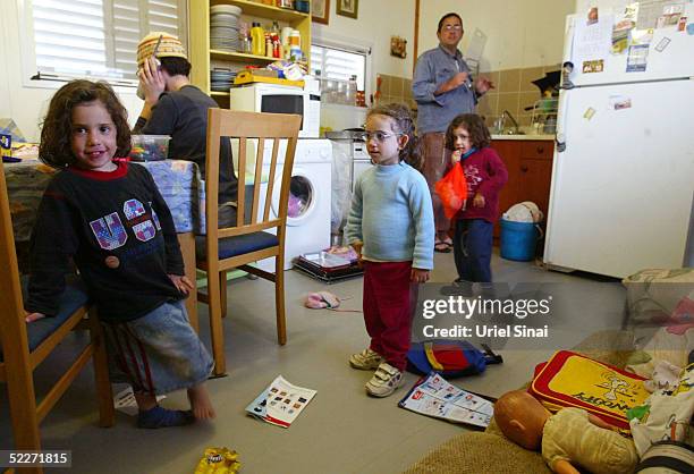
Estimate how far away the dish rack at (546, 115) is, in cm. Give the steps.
Edges: (544, 98), (544, 134)
Actual span ≈ 25.3 cm
Apparent span = 134 − 98 = 36 px
Focal length ≈ 490 px
Distance = focal length × actual span / apparent span = 490 × 25.3 / 36 = 344.4 cm
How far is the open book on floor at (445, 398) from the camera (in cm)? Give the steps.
Edges: (410, 389), (493, 415)
Actual span ≈ 27.0 cm
Apparent span = √((493 − 410)² + (415 − 389)²) = 87 px
Distance = focal length × actual span / apparent span = 490 × 27.0 / 87 = 152.1 cm
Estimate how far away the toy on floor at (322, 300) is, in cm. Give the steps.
Edges: (304, 301), (340, 301)
Actual span ≈ 17.9 cm
Apparent span = 340 − 304 = 36 px
Distance = focal length × actual span / apparent span = 490 × 17.9 / 36 = 243.6 cm
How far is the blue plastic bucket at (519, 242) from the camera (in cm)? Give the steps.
Edges: (519, 221), (519, 261)
Actual span ≈ 27.3 cm
Apparent span = 261 − 221 = 40 px
Distance = focal length × actual span / apparent span = 490 × 27.3 / 40 = 334.4 cm
